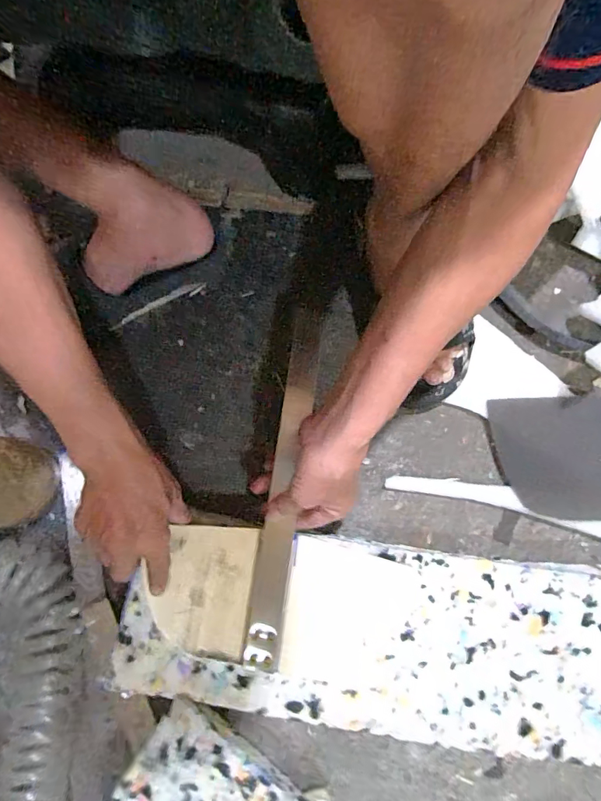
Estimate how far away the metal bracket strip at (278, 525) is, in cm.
43.1
